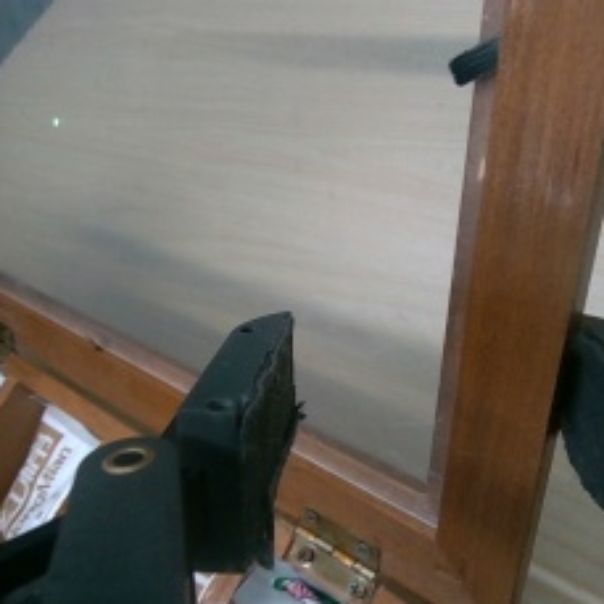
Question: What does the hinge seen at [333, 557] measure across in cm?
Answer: 1.4 centimetres

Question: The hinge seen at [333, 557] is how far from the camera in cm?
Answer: 13.8 centimetres

